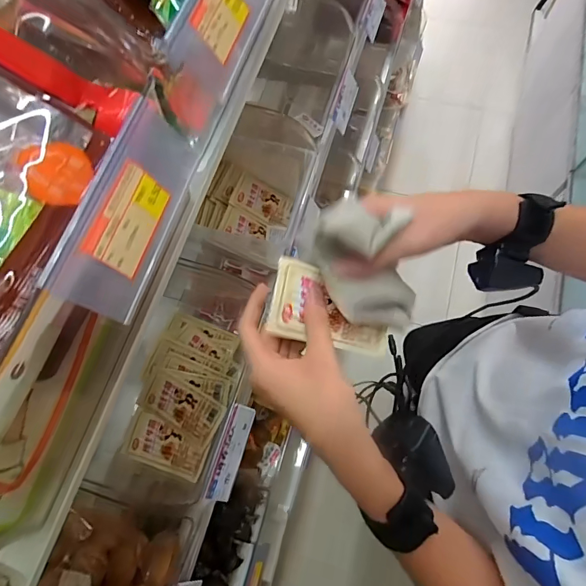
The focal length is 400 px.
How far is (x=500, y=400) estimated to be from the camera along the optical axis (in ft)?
1.298

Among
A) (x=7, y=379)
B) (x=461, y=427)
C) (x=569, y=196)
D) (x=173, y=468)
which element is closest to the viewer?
(x=7, y=379)

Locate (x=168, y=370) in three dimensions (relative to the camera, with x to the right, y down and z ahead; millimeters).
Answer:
(-168, 105, 535)

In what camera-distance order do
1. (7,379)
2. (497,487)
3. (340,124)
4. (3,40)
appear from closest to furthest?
(7,379) → (3,40) → (497,487) → (340,124)

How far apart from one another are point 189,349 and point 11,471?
0.364m

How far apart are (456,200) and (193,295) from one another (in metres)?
0.408

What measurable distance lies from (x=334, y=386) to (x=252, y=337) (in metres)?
0.076

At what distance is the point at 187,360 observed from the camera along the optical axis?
544 mm

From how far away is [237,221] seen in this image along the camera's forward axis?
59.4cm

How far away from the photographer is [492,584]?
0.315 meters

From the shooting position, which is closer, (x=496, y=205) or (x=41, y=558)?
(x=41, y=558)

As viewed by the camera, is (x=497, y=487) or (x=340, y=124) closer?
(x=497, y=487)

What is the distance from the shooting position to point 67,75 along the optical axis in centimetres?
20.6

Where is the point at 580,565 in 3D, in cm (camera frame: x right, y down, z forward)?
(16.9, 16.1, 23.4)

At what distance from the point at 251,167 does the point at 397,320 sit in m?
0.373

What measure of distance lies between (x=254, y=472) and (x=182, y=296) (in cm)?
39.3

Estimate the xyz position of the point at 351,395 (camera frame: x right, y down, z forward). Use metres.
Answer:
(0.045, 0.079, 0.305)

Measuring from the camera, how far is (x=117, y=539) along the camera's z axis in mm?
403

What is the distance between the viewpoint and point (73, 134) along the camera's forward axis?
20.4 centimetres

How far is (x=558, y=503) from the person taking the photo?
0.275 m

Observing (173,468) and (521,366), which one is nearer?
(521,366)

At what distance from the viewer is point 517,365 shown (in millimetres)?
405

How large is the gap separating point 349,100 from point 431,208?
14.81 inches
